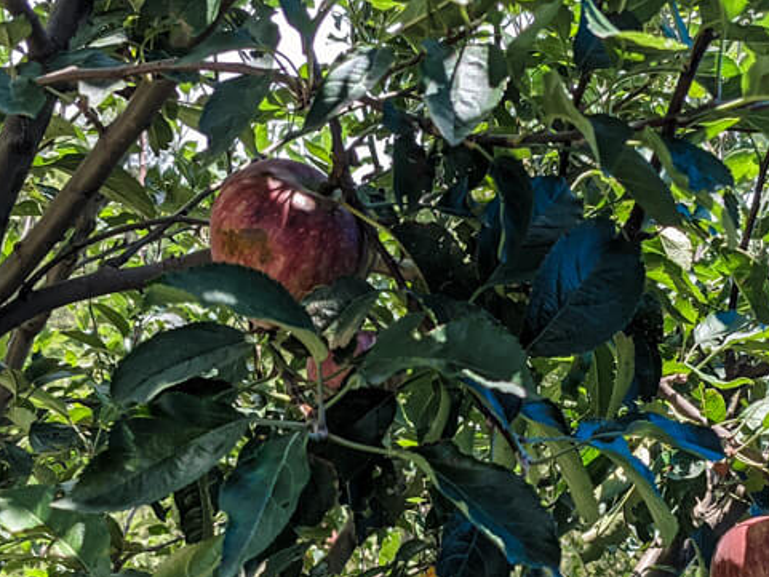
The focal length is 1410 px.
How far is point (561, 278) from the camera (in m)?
0.65
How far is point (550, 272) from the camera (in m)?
0.65
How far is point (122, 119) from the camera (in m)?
0.84
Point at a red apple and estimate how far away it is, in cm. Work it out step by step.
Pixel: (286, 226)
Edge pixels: (218, 195), (366, 262)
Apparent size = sqrt((366 - 218)^2 + (262 - 195)^2) = 162 px
Actual size: about 8.4 cm
Depth = focal length * actual size / apparent size = 1410 * 8.4 / 162 = 73.1 cm
